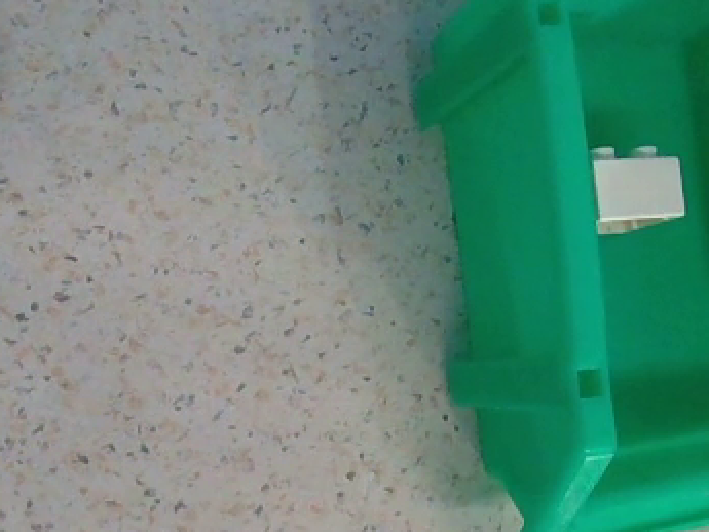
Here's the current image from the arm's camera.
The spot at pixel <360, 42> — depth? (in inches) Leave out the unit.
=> 10.6
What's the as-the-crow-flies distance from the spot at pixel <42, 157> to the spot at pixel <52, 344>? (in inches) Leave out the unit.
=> 2.1
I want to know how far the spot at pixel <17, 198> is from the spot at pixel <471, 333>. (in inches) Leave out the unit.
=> 5.6
